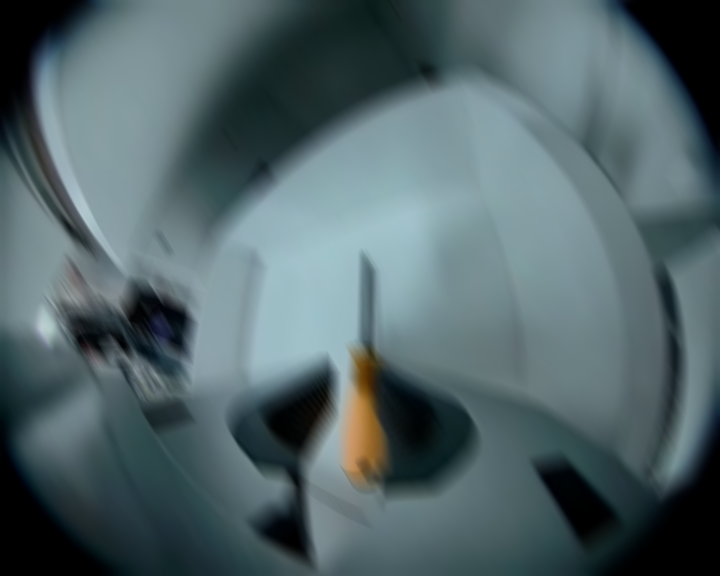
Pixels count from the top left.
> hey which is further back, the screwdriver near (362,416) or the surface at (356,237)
The surface at (356,237)
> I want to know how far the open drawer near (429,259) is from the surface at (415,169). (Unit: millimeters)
69 mm
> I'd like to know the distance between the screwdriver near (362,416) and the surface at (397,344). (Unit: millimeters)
56 mm
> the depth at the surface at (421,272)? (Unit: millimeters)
119 mm
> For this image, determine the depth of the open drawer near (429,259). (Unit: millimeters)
119 mm
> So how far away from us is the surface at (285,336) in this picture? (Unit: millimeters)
177 mm
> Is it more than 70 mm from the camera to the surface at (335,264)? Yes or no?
Yes
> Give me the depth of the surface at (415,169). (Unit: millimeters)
111 mm
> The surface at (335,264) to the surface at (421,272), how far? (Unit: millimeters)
82 mm
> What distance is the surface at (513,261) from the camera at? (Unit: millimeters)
84 mm
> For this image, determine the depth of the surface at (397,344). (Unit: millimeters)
114 mm
